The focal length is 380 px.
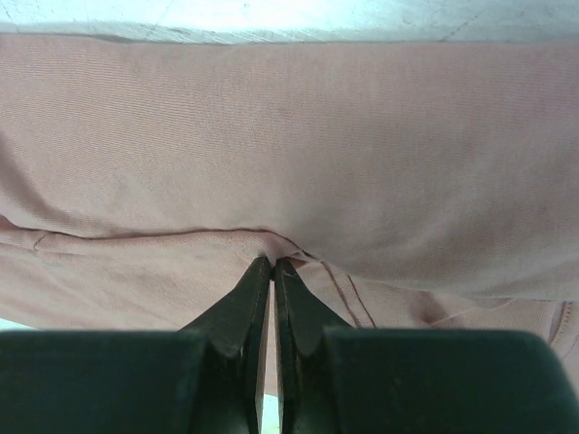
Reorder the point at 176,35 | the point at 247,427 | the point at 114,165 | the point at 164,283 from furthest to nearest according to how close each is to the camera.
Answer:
the point at 164,283 > the point at 114,165 > the point at 176,35 > the point at 247,427

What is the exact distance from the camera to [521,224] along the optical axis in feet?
0.404

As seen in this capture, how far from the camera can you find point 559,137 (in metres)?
0.109

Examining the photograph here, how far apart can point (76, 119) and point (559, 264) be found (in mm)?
181

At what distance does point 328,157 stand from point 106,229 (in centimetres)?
11.2

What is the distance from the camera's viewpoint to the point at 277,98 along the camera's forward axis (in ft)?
0.402

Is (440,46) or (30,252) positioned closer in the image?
(440,46)

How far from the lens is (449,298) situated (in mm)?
157

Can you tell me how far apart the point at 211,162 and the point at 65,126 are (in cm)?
6.4

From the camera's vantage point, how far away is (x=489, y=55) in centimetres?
10.5

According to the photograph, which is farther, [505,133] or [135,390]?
[505,133]

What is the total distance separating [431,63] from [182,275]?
5.40 inches

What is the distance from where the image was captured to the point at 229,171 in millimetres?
139

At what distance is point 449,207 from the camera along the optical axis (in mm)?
125

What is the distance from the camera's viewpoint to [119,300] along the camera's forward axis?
20.9 cm

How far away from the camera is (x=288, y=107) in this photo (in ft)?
0.402

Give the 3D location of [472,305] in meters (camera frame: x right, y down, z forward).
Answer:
(0.075, 0.036, 0.158)

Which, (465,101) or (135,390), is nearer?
(135,390)

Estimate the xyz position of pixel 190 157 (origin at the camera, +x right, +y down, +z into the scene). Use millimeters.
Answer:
(-36, -22, 139)

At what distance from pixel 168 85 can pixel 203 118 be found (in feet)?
0.054

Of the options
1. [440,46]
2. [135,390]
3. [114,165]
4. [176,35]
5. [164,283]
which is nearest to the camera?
[135,390]

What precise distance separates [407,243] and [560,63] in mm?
68

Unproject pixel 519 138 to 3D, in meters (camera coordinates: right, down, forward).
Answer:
(0.066, -0.022, 0.111)
